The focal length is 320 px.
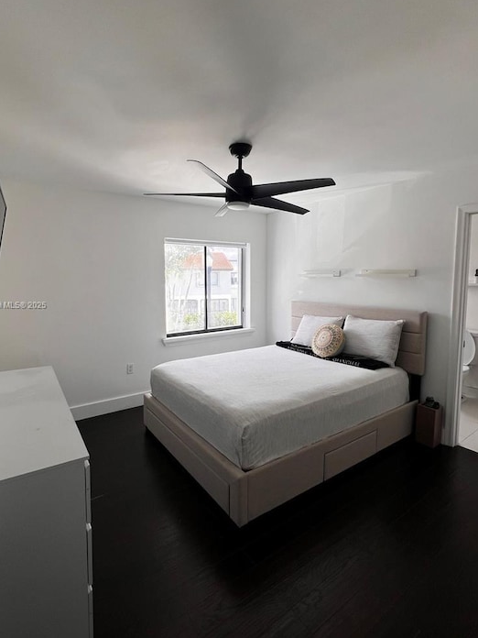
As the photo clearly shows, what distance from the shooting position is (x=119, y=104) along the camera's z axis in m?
1.65

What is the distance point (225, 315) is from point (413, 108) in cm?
335

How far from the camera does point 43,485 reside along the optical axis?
4.00 ft

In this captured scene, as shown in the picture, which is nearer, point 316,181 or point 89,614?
point 89,614

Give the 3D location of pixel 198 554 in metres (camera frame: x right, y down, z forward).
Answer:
(-0.24, 1.33, 1.86)

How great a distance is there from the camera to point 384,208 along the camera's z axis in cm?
341

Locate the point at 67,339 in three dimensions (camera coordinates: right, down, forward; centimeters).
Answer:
(-184, 21, 330)

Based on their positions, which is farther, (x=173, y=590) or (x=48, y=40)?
(x=173, y=590)

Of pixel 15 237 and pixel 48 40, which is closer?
pixel 48 40

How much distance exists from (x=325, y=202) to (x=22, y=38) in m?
3.41

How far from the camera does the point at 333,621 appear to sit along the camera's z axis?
1.54 meters

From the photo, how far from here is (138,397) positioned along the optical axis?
3832 millimetres

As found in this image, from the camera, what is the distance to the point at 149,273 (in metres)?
3.77

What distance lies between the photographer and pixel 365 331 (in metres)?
3.37

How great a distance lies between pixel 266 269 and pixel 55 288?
292 centimetres

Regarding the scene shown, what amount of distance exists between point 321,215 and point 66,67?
3248mm

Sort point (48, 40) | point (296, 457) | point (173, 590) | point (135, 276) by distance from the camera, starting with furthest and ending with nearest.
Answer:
1. point (135, 276)
2. point (296, 457)
3. point (173, 590)
4. point (48, 40)

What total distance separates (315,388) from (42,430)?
184 cm

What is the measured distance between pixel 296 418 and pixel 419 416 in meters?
1.57

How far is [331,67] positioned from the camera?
1.43 m

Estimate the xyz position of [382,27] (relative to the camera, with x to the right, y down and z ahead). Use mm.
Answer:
(539, -1109, 1200)

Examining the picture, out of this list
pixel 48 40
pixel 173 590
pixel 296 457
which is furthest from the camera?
pixel 296 457

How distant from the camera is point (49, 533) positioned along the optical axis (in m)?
1.24
